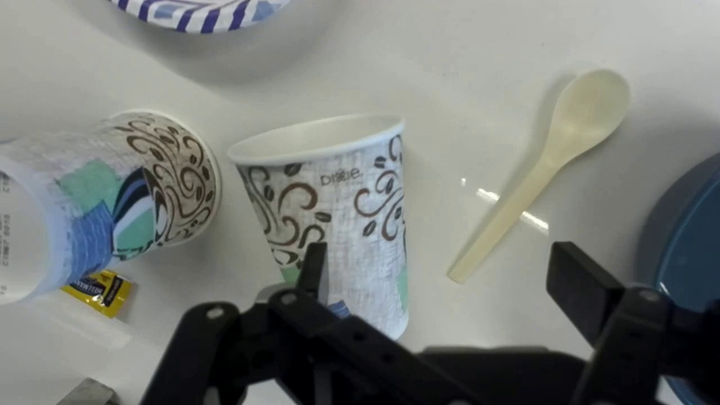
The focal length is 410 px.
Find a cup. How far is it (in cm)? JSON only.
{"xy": [318, 166], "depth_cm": 17.3}
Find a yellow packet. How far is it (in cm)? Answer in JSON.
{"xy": [101, 288], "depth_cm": 27.0}
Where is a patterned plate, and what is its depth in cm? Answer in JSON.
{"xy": [188, 16], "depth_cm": 20.0}
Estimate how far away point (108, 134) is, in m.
0.197
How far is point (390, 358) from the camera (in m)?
0.086
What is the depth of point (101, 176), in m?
0.175
